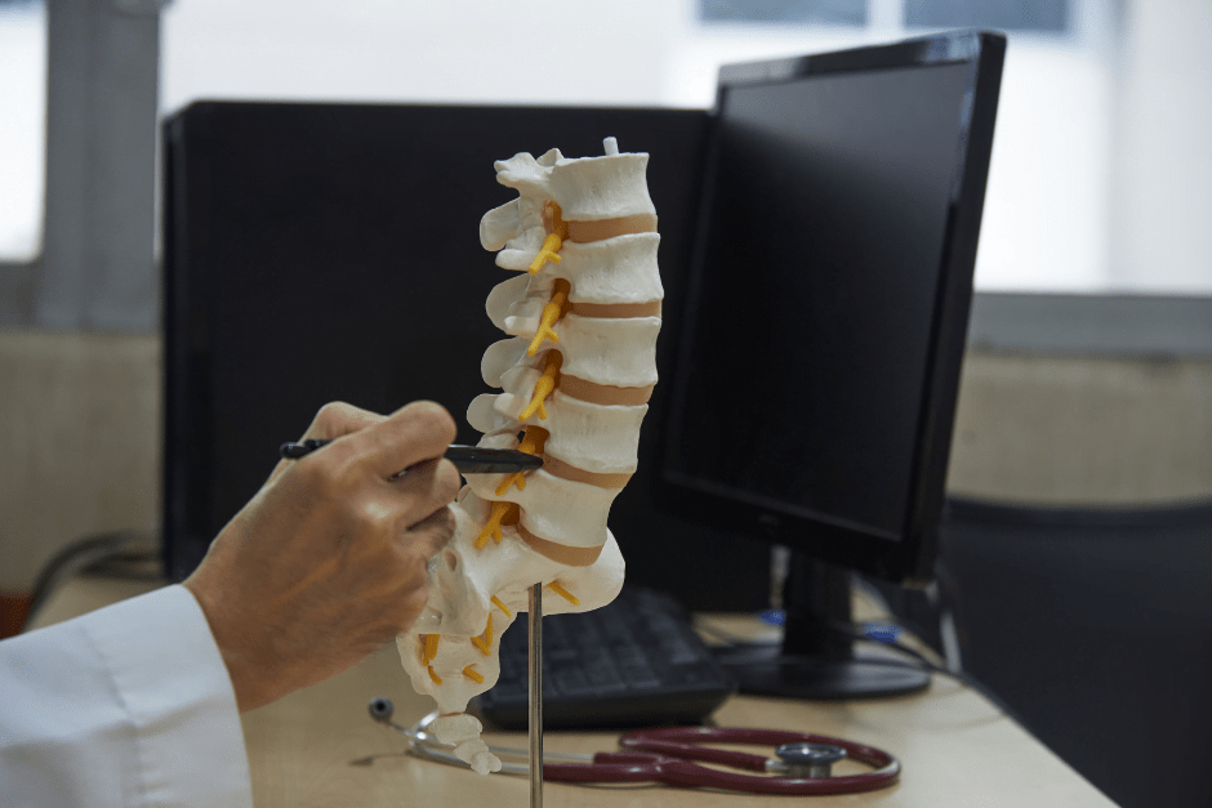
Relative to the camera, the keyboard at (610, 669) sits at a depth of 110.7 centimeters.
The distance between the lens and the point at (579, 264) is 81.0 centimeters.
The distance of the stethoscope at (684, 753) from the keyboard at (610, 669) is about 10.9 centimeters.
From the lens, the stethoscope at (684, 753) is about 101.5 centimeters away.
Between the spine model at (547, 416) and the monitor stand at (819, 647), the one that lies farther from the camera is the monitor stand.
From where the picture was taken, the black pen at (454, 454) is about 80.5 centimeters away.
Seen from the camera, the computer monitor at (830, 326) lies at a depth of 114.5 centimeters.
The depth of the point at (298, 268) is 130.1 centimeters.
